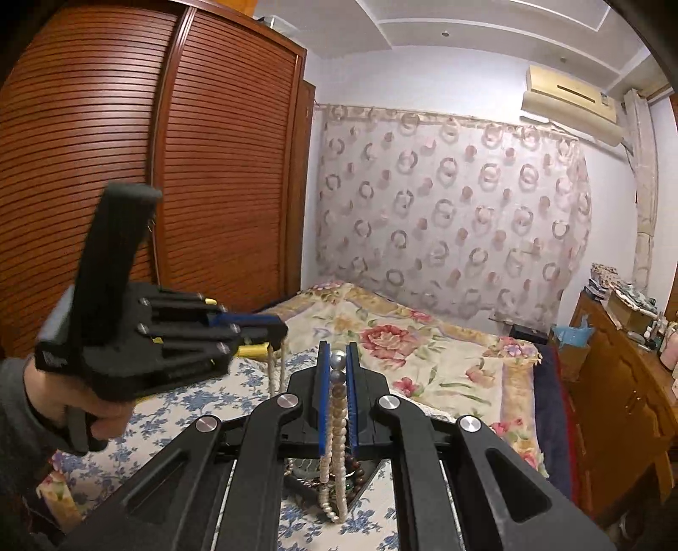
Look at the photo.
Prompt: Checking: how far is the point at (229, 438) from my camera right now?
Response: Approximately 2.5 inches

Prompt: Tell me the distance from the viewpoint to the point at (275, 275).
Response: Approximately 54.2 inches

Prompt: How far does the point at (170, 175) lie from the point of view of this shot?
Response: Approximately 27.3 inches

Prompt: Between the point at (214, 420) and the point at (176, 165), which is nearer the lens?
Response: The point at (214, 420)

